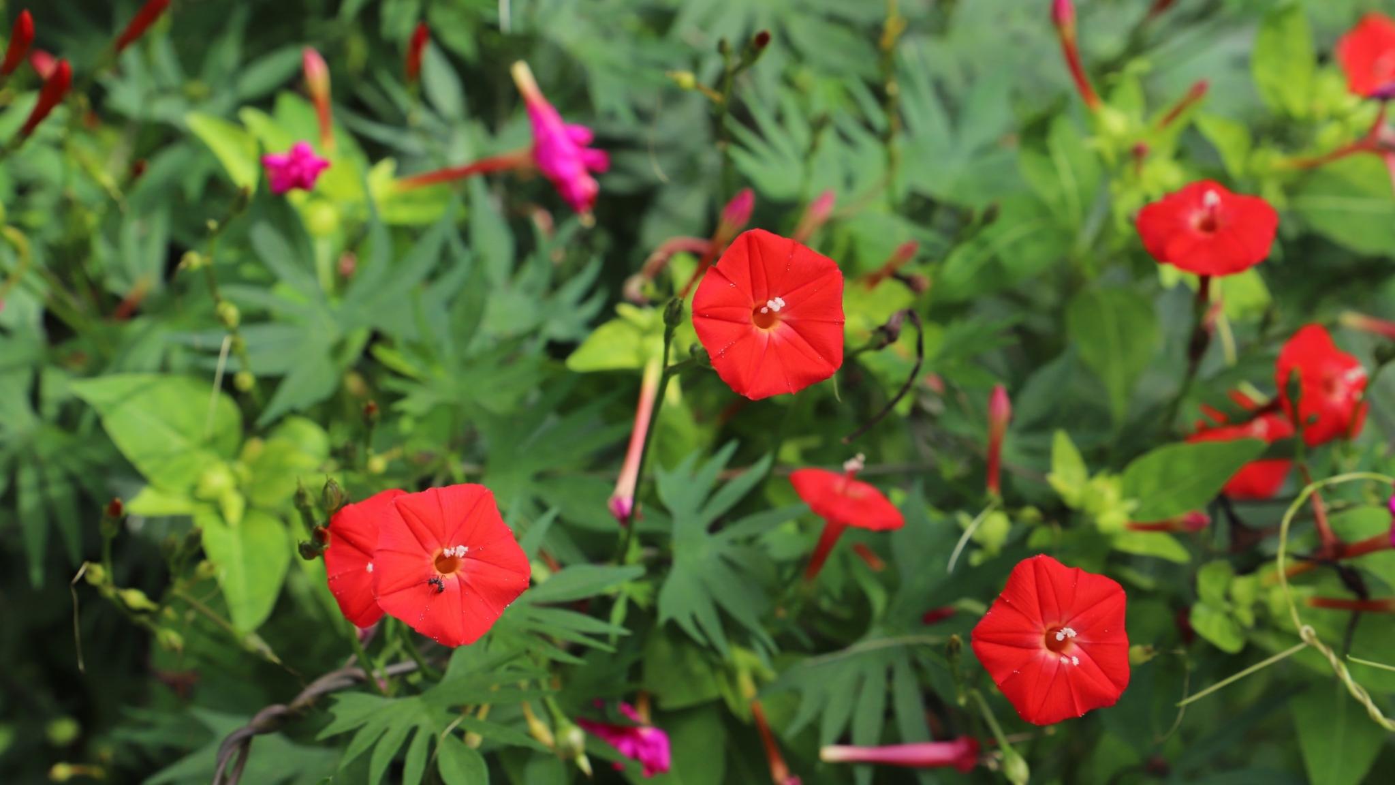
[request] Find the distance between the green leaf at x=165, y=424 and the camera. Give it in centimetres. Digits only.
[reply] 21.1
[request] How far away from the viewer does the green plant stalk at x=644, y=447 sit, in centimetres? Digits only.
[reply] 18.7
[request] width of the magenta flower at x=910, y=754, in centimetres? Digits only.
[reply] 0.3
